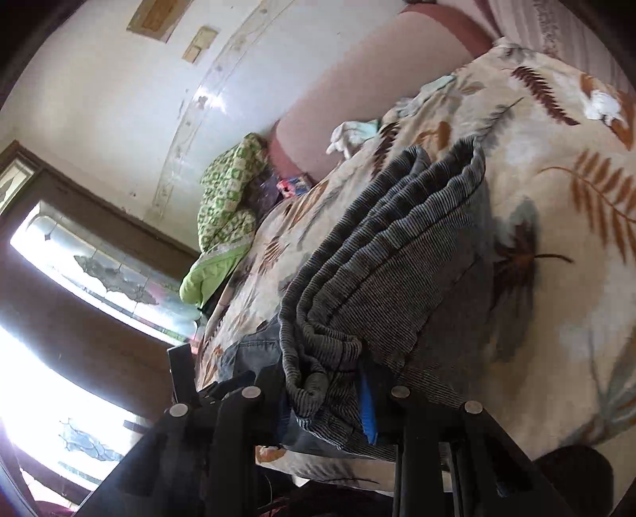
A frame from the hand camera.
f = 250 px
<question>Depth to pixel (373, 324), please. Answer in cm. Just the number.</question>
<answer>13</answer>
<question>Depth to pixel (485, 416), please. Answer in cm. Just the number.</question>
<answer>6</answer>
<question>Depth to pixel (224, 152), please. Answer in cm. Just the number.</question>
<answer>94</answer>
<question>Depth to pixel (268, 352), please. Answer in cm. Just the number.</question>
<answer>39</answer>
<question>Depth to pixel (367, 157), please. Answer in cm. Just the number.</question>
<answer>50</answer>
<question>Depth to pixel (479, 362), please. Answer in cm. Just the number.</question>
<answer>16</answer>
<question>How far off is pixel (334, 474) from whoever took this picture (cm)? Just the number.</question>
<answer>23</answer>
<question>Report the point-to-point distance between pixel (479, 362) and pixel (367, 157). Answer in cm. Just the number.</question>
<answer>49</answer>
